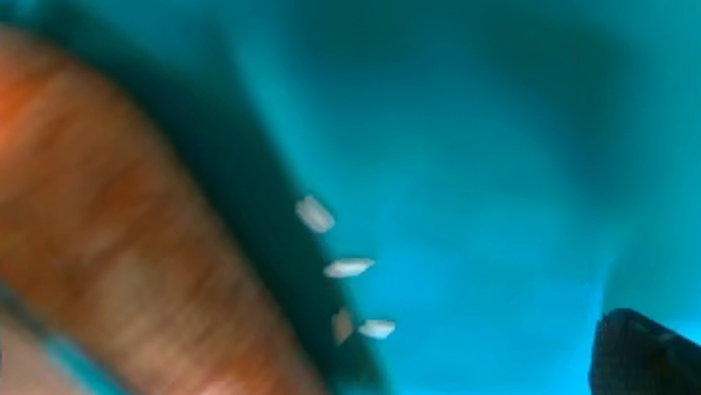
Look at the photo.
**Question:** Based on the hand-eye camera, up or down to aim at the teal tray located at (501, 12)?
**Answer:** In the camera picture, the jaws need to travel toward the teal tray by going up.

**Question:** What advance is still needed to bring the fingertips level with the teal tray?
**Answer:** The forward distance from the fingertips along the gripper's pointing direction to the teal tray is 0.8 cm.

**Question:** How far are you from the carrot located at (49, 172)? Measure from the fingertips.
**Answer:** From the end effector fingertips to the carrot it is 4.5 cm.

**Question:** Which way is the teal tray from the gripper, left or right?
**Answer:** To bring the tool in line with the teal tray, nudge it right.

